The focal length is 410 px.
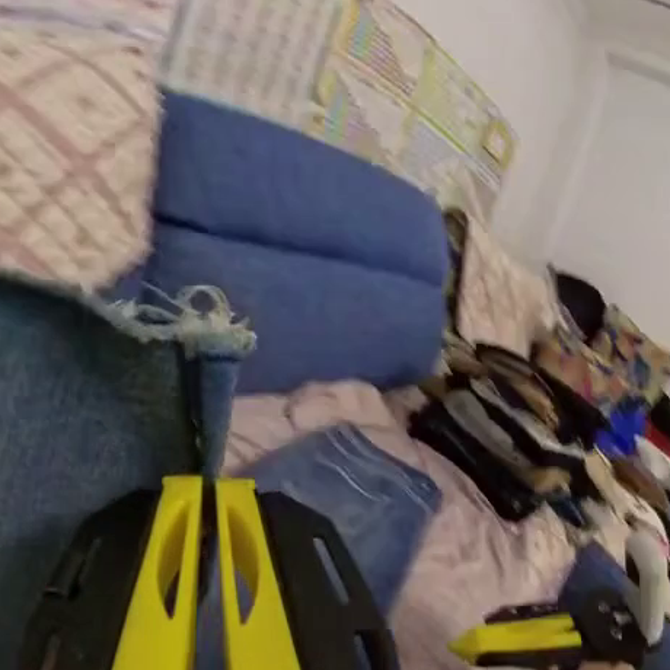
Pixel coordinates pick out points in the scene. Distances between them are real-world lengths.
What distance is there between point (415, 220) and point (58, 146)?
3.996 feet

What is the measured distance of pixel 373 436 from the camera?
1.207m

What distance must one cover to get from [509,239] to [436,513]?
2.606 m

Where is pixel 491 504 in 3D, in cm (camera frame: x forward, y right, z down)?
(114.8, 49.3, 46.3)

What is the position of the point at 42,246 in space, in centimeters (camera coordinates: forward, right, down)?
(64.1, -51.0, -20.2)

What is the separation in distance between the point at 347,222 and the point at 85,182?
0.780m

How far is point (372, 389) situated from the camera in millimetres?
1374

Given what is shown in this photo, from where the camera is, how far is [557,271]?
310.8 cm

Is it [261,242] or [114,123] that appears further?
[261,242]

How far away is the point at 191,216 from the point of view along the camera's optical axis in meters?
0.948

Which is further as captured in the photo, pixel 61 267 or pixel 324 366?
pixel 324 366

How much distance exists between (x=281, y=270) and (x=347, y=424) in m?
0.469

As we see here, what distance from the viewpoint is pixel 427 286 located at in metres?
1.707

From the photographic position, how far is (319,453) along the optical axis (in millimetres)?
982

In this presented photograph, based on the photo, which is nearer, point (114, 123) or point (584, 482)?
point (114, 123)

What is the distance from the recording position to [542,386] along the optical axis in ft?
3.754

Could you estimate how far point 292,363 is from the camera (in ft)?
3.778

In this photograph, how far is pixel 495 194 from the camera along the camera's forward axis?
8.989ft

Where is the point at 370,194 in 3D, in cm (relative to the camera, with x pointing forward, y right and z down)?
(137.4, 13.0, -46.1)

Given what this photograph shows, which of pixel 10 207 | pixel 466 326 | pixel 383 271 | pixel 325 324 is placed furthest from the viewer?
pixel 466 326

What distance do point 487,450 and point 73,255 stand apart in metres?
1.218

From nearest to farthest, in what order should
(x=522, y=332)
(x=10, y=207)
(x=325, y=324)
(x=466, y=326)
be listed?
(x=10, y=207) → (x=325, y=324) → (x=466, y=326) → (x=522, y=332)

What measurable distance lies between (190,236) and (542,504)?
4.628ft
